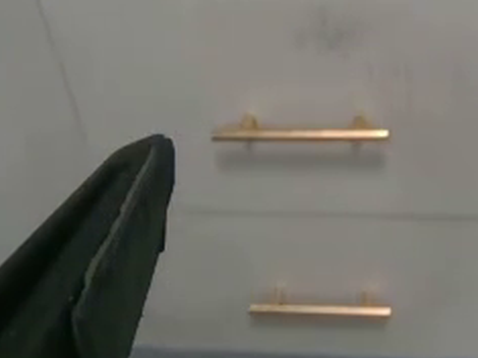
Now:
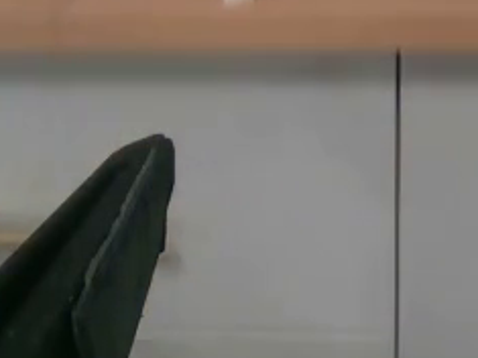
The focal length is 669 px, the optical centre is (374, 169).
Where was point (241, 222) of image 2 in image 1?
out of view
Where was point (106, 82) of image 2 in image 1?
out of view
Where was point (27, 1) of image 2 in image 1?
out of view
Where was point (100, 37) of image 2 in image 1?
out of view
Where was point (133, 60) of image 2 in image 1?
out of view
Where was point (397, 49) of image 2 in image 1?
out of view
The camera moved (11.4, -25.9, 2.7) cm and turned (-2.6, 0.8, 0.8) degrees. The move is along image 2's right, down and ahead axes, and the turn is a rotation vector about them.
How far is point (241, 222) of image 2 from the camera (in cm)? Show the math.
Match in image 1: out of view, so can't triangulate
Depth by eye ≈ 38.7 cm
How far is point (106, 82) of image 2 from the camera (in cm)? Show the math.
Match in image 1: out of view, so can't triangulate
Depth by eye ≈ 31.6 cm
